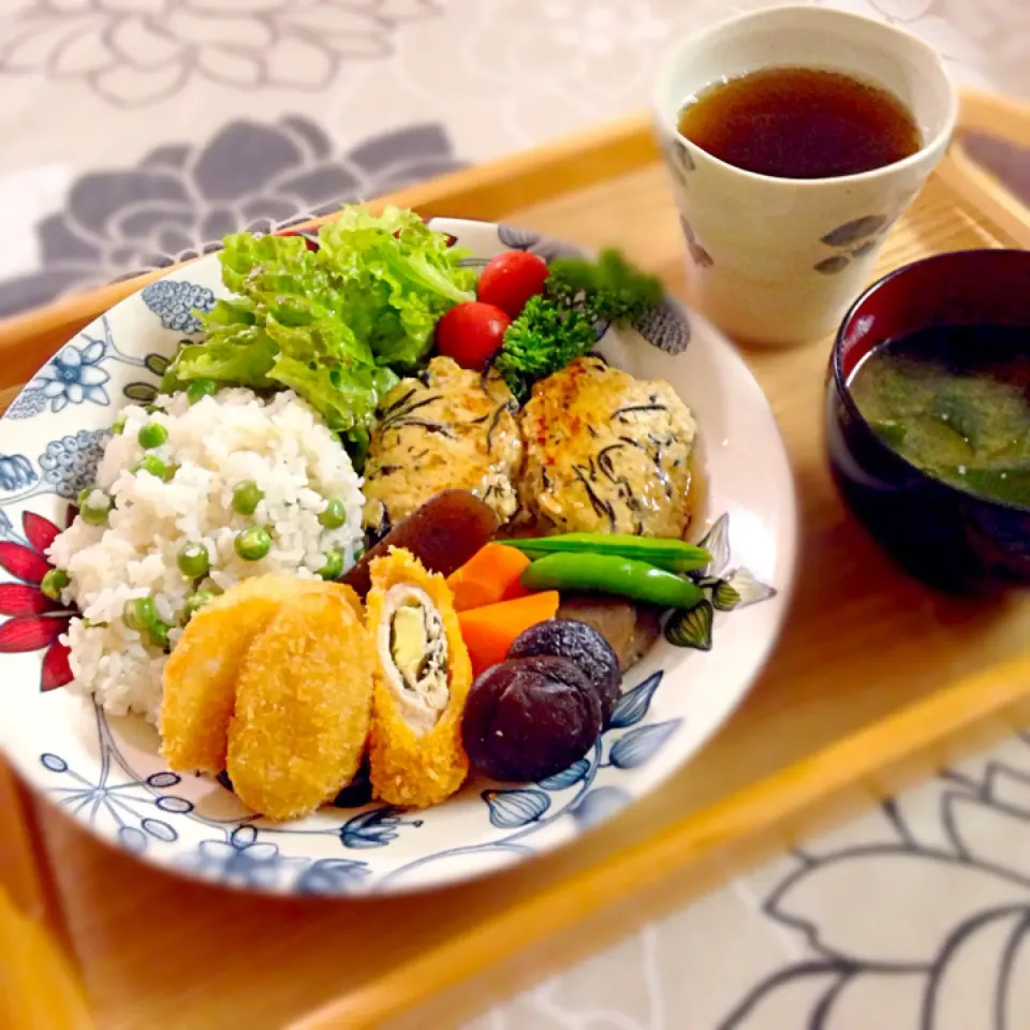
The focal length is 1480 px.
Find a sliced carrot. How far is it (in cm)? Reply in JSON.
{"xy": [502, 626], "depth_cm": 44.6}
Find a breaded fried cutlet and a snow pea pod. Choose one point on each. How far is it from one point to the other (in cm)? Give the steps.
Breaded fried cutlet: at (415, 685), depth ≈ 42.9 cm
Snow pea pod: at (620, 548), depth ≈ 46.1 cm
Offset across the image ≈ 7.3 cm
Depth offset = 46.1 − 42.9 = 3.2 cm
Distance = √(offset across the image² + depth offset²) = √(7.3² + 3.2²) = 8.0 cm
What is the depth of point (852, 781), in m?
0.41
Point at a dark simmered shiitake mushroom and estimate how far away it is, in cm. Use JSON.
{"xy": [530, 719], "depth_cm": 40.6}
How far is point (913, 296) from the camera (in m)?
0.47
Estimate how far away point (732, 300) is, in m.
0.52
